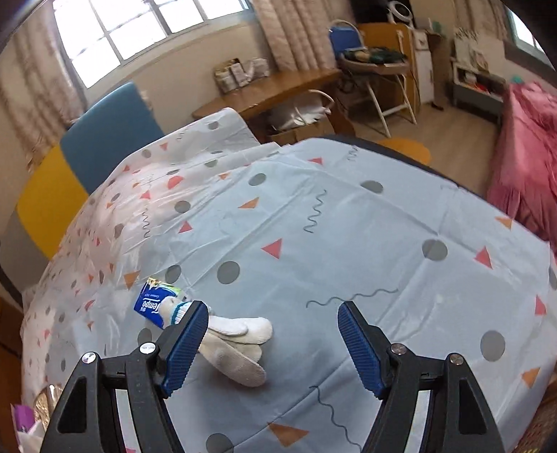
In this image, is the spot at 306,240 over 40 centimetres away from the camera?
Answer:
No
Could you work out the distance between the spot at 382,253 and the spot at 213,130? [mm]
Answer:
The 3D distance between the spot at 382,253 and the spot at 213,130 comes to 536 millimetres.
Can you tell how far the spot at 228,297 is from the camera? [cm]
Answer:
Looking through the camera, the spot at 228,297 is about 23.5 centimetres away.
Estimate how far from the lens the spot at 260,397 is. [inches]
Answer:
The spot at 260,397 has a depth from the camera of 6.0 inches.
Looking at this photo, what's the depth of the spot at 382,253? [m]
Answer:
The depth of the spot at 382,253 is 0.210 metres.
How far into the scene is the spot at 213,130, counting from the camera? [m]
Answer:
Seen from the camera, the spot at 213,130 lies at a depth of 0.554 metres.
